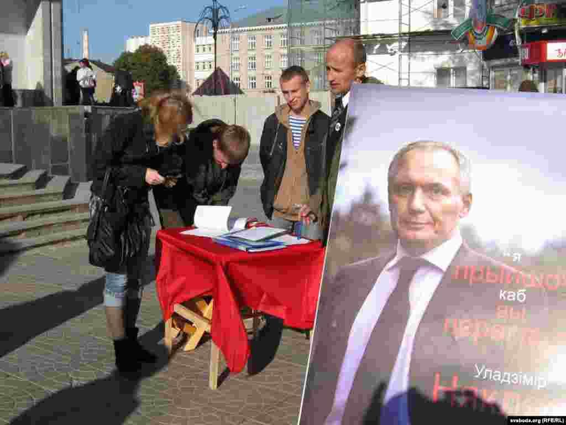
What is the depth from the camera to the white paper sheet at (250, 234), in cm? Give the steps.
Edge pixels: (224, 237), (282, 228)
Physical size across the view ≈ 35.3 cm
Apparent size = √((282 - 224)² + (237 - 228)²) = 59 px
Focal length ≈ 750 px
Distance = focal length · physical size / apparent size = 750 · 35.3 / 59 = 448.7 cm
